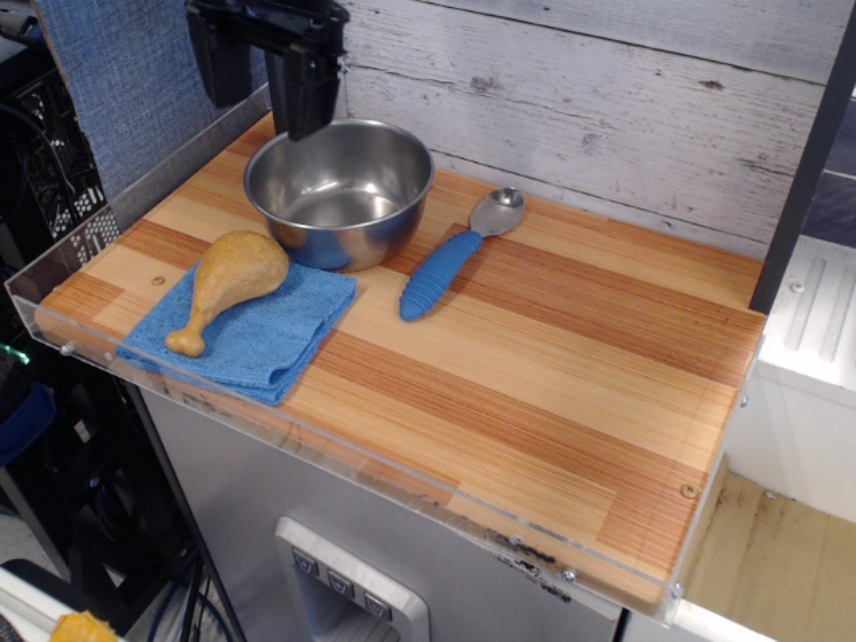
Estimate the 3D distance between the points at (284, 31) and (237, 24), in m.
0.026
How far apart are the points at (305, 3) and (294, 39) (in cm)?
1.9
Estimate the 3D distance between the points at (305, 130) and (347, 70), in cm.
3.7
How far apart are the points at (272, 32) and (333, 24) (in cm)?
4.3
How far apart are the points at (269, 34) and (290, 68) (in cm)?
2.5
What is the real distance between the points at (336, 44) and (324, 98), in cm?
4.0
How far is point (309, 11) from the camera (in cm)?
37.1
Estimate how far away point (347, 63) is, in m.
0.387
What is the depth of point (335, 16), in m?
0.368
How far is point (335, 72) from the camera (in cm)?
38.2
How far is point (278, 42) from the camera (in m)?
0.394
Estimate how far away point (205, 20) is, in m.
0.403
